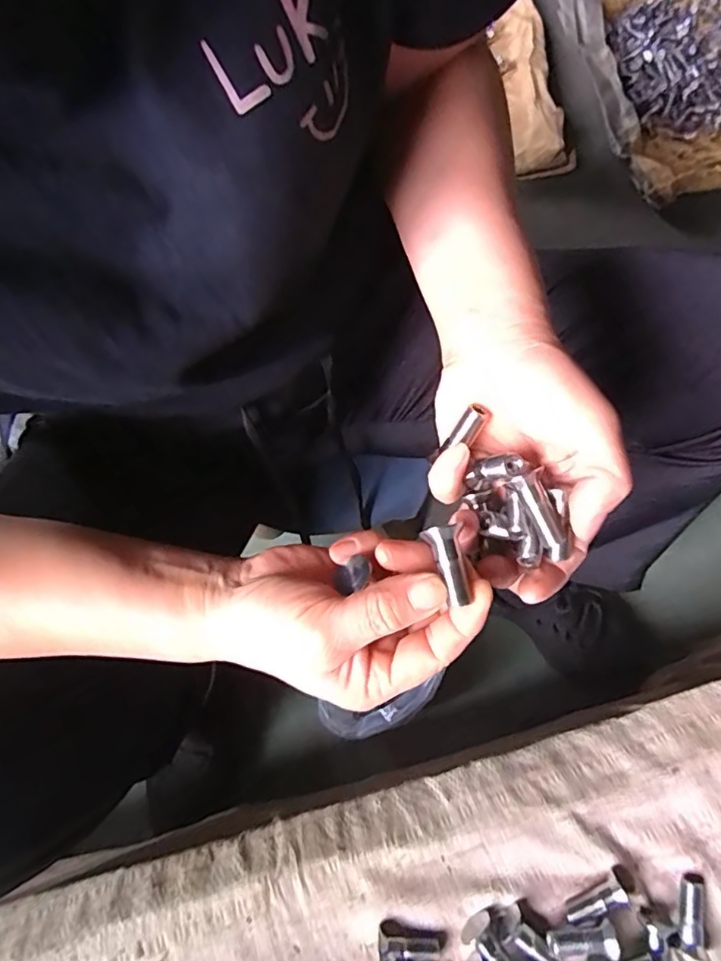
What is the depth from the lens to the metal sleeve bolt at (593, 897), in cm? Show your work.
Edge pixels: (566, 921), (622, 886)
Physical size parallel to the image plane ≈ 3.7 cm
Apparent size = sqrt((622 - 566)^2 + (921 - 886)^2) = 66 px
Focal length ≈ 560 px
Depth = focal length * physical size / apparent size = 560 * 3.7 / 66 = 31.4 cm
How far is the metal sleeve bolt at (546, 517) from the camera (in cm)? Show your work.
Edge pixels: (523, 474), (565, 560)
Physical size parallel to the image plane ≈ 4.3 cm
Apparent size = sqrt((565 - 523)^2 + (560 - 474)^2) = 96 px
Depth = focal length * physical size / apparent size = 560 * 4.3 / 96 = 25.1 cm
